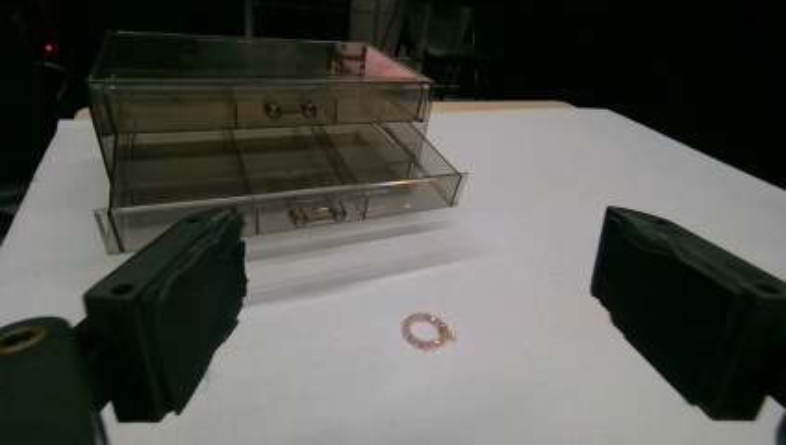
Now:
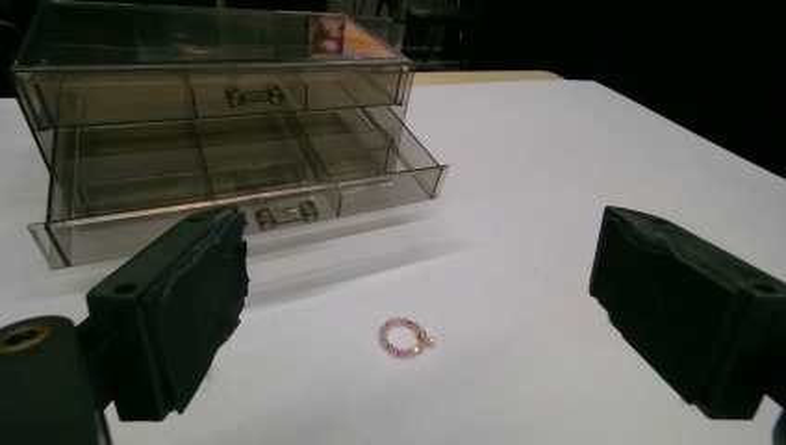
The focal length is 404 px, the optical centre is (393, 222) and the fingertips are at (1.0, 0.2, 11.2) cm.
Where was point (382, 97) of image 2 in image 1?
[404, 114]
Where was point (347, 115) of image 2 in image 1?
[369, 135]
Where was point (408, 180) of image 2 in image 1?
[428, 187]
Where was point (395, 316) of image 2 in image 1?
[417, 311]
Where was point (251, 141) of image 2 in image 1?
[284, 152]
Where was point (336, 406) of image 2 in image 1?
[361, 389]
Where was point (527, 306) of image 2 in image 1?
[545, 307]
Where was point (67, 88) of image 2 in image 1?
[129, 99]
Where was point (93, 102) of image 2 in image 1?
[149, 112]
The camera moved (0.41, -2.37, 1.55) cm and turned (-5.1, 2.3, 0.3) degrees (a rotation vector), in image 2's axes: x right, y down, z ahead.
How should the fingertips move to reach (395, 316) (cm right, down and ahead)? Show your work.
Same point in image 1: (417, 311)
Lens distortion: small
Without the rotation = (417, 311) rotated by (5.1, -2.3, -0.3) degrees = (401, 274)
Shift in y = 274 - 316 = -42 px
Pixels from centre = 274 - 222 = 52 px
Depth = (focal length * move down - pixels from centre * move ahead) / shift = (404 * (-2.37) - 52 * 1.55) / (-42) = (-957.48 - 80.6) / (-42) = -1038.08 / (-42) = 24.7 cm
Right of the camera = (x - centre x) * depth / focal length = (395 - 393) * 24.7 / 404 = 0.1 cm
Down from the camera = (y - centre y) * depth / focal length = (316 - 222) * 24.7 / 404 = 5.7 cm
Offset = (right, down, depth) - fingertips = (0.1, 5.7, 24.7) - (1.0, 0.2, 11.2) = (-0.9, 5.5, 13.5) cm
Would closing now pinch that exact spot? no
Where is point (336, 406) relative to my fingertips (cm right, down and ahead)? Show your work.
Same point in image 1: (361, 389)
Lens distortion: small
Without the rotation = (361, 389) rotated by (5.1, -2.3, -0.3) degrees = (347, 349)
Shift in y = 349 - 406 = -57 px
Pixels from centre = 349 - 222 = 127 px
Depth = (focal length * move down - pixels from centre * move ahead) / shift = (404 * (-2.37) - 127 * 1.55) / (-57) = (-957.48 - 196.85) / (-57) = -1154.33 / (-57) = 20.3 cm
Right of the camera = (x - centre x) * depth / focal length = (336 - 393) * 20.3 / 404 = -2.9 cm
Down from the camera = (y - centre y) * depth / focal length = (406 - 222) * 20.3 / 404 = 9.2 cm
Offset = (right, down, depth) - fingertips = (-2.9, 9.2, 20.3) - (1.0, 0.2, 11.2) = (-3.9, 9.0, 9.1) cm
Would closing now pinch that exact spot? no
